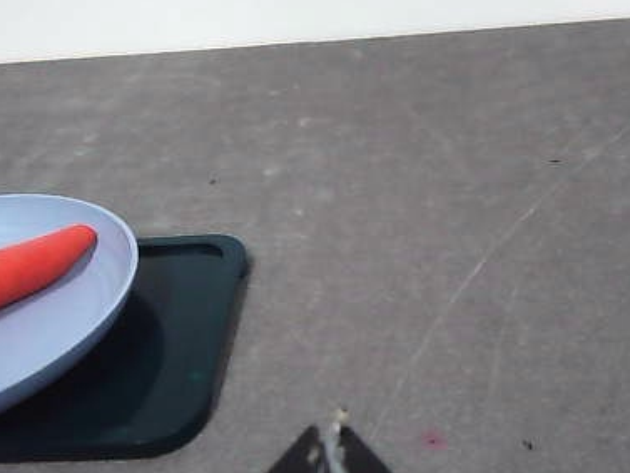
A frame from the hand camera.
Q: Which sits further from the lens, the spot at <294, 306> or the spot at <421, 12>?
A: The spot at <421, 12>
Q: Which sits further from the lens, the spot at <131, 373> or the spot at <86, 74>?
A: The spot at <86, 74>
Q: Which sits further from the lens, the spot at <52, 15> or the spot at <599, 81>?
A: The spot at <52, 15>
Q: What's the camera's distance to the spot at <149, 408>? In millimetres, please.
A: 318 millimeters
